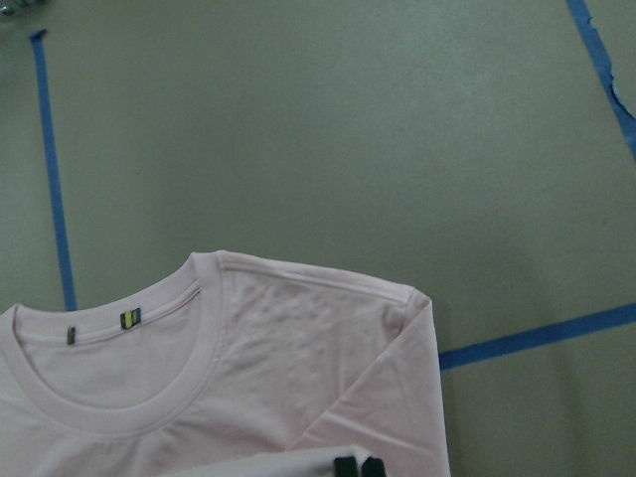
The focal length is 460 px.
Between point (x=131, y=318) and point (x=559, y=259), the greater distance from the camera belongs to point (x=131, y=318).
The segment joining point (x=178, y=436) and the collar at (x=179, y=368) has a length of 4 cm.
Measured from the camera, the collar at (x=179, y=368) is 31 cm away.
